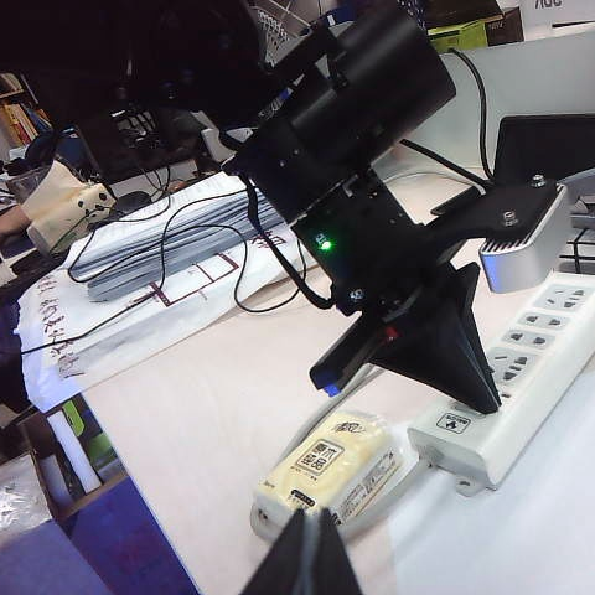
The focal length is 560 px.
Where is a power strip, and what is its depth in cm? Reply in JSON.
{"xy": [559, 329], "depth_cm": 38.6}
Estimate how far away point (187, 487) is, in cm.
41.3
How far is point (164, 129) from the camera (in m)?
1.477
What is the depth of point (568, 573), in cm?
27.6
